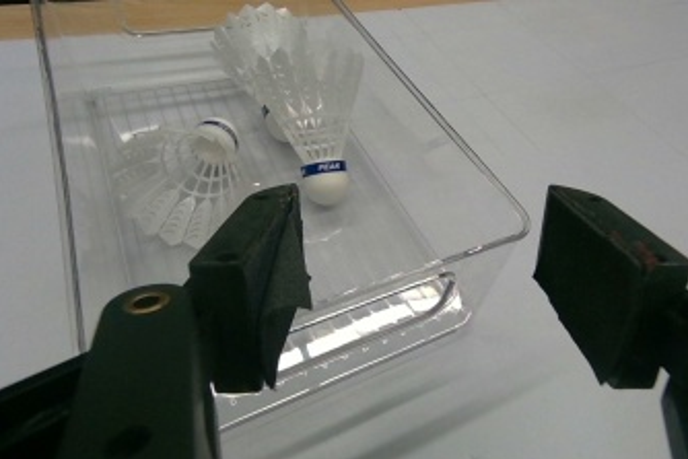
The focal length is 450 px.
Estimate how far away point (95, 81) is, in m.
0.307
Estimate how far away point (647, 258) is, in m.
0.079
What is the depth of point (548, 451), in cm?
19.8
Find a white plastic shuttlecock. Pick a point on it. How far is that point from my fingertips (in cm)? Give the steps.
Where the fingertips would meet: at (420, 228), depth ≈ 10.8 cm
White plastic shuttlecock: at (180, 184), depth ≈ 24.5 cm
Ahead = object depth − fingertip depth = 24.5 − 10.8 = 13.7 cm
Right of the fingertips ≈ -12.6 cm
Down from the fingertips ≈ -3.0 cm
Straight-line distance = √(ahead² + right² + down²) = √(13.7² + (-12.6)² + (-3.0)²) = 18.9 cm
